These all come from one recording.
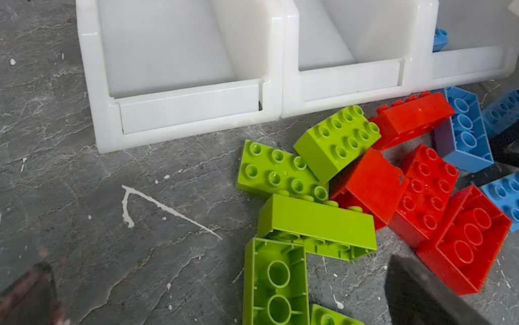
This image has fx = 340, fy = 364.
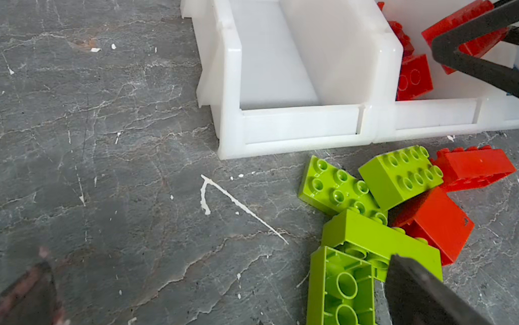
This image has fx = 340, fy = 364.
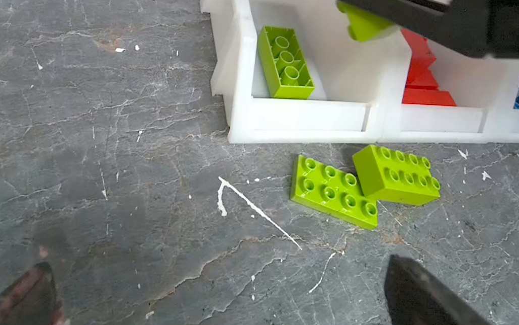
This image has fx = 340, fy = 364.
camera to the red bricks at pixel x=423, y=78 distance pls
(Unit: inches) 12.6
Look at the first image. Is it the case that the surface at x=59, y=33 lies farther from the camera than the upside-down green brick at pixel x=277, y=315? yes
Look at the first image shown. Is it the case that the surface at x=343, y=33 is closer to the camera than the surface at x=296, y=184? no
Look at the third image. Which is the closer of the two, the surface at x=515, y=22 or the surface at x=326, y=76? surface at x=515, y=22
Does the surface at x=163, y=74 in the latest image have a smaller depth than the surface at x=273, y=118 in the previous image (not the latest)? no
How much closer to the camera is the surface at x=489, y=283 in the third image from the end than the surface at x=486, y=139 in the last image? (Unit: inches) 2.0
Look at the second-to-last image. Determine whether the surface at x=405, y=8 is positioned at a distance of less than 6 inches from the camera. no
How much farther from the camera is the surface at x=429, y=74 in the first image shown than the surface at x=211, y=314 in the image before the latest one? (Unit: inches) 3.2
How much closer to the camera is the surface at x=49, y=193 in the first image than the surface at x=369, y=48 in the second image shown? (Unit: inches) 1.3
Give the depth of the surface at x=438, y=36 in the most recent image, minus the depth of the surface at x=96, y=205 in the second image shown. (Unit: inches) -2.8
